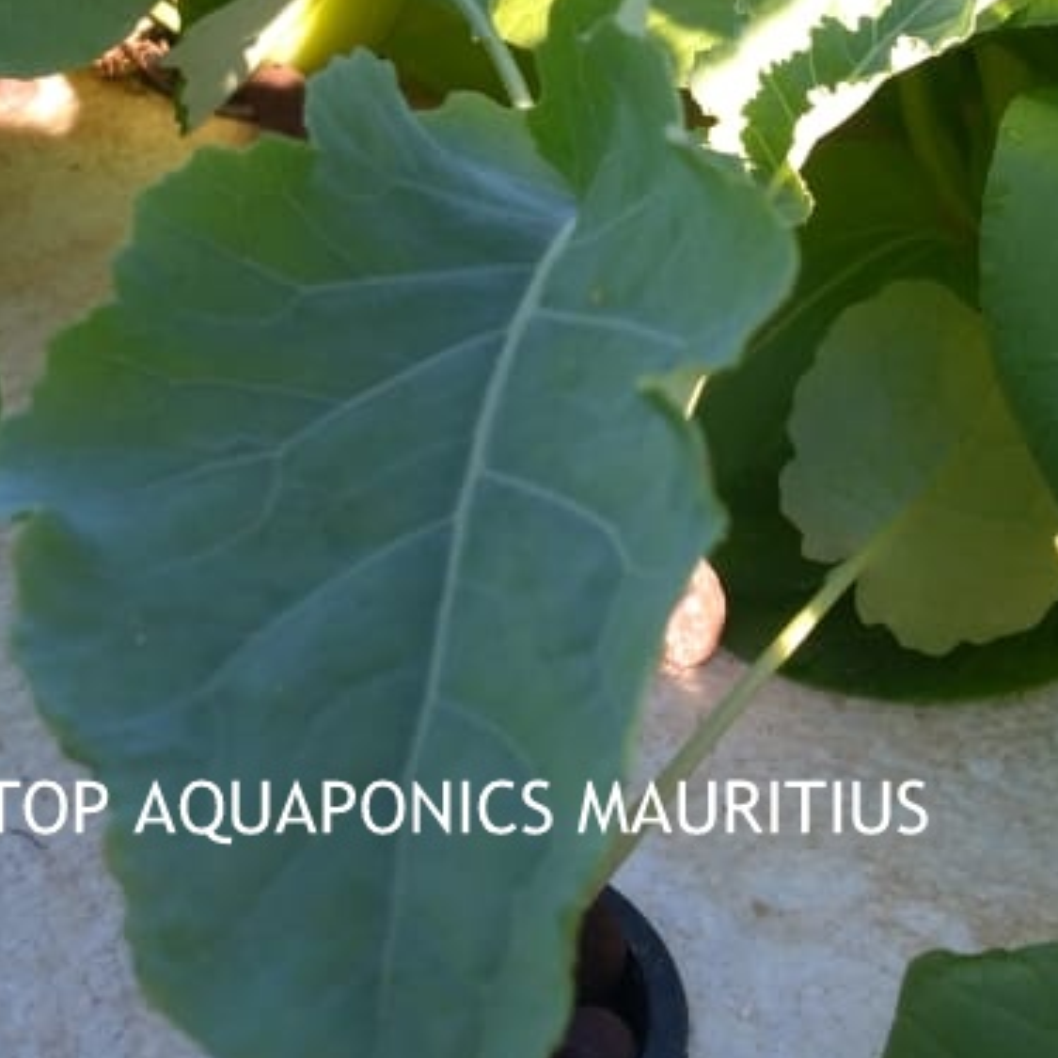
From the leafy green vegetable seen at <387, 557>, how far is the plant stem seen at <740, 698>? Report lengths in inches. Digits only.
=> 3.6
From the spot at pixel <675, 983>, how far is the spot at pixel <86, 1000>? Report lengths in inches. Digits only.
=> 3.4
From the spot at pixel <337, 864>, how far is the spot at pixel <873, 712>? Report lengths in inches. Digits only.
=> 10.0
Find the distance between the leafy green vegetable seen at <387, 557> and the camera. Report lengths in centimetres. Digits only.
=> 38.1
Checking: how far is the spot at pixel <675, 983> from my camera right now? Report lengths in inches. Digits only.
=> 20.7
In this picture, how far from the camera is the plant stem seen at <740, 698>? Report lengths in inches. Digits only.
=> 18.0
